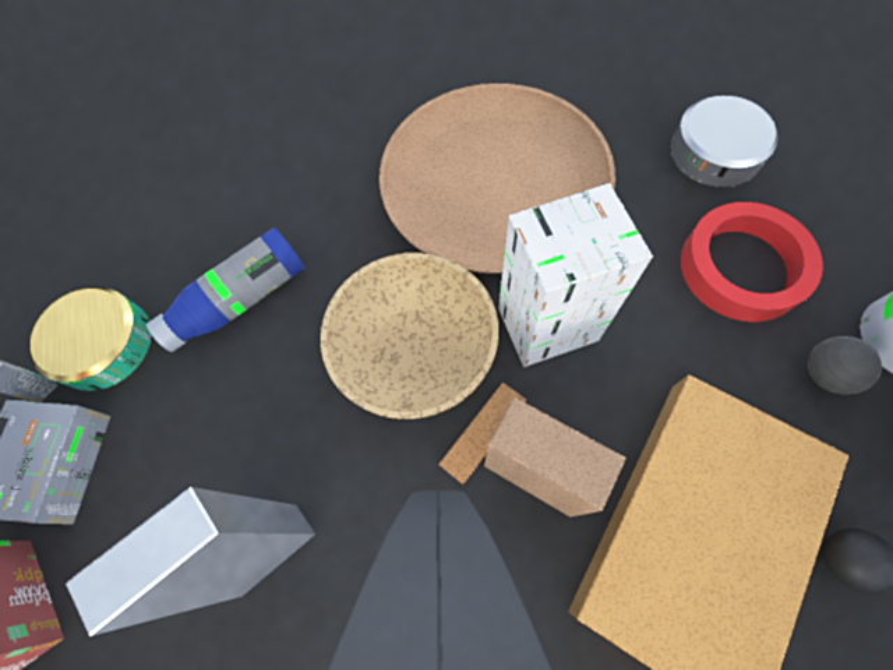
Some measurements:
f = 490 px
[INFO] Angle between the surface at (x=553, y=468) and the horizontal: 0°
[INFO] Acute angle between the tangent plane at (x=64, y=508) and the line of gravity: 0°
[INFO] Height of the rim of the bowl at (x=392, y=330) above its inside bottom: 3.5 cm
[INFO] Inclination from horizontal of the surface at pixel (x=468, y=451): 0°
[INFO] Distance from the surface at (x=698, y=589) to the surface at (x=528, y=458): 14.8 cm
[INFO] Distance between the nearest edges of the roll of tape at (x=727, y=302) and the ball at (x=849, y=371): 3.4 cm
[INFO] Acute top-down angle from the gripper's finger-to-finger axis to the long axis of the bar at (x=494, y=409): 51°
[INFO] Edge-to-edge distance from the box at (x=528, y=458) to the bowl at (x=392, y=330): 3.3 cm
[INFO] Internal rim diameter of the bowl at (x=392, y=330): 13.1 cm
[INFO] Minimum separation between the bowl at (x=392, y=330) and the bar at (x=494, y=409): 2.3 cm
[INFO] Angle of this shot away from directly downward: 22°
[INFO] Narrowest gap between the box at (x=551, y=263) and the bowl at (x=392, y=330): 1.1 cm
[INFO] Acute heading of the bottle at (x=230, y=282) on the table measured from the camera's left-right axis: 40°
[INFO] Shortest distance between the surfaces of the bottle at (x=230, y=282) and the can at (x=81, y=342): 1.1 cm
